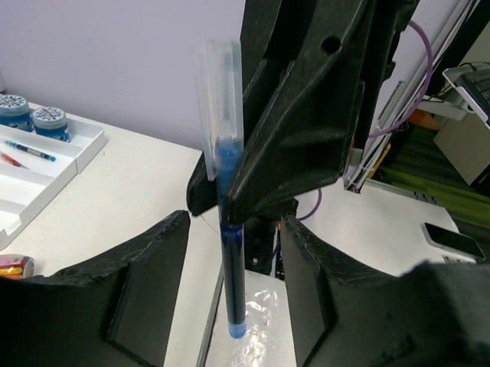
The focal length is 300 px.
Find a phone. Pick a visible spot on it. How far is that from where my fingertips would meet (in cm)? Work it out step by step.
Where the fingertips would meet: pixel (232, 219), depth ~ 14.9 cm
Phone: pixel (455, 242), depth ~ 75.5 cm
Ahead = object depth - fingertip depth = 75.5 - 14.9 = 60.6 cm
Right of the fingertips ~ 54.0 cm
Down from the fingertips ~ 12.7 cm
Total distance = sqrt(ahead**2 + right**2 + down**2) = sqrt(60.6**2 + 54.0**2 + 12.7**2) = 82.2 cm
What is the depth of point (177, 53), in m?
0.705
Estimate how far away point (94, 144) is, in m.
0.676
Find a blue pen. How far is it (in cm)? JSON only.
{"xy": [218, 59], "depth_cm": 8.5}
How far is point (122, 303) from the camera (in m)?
0.072
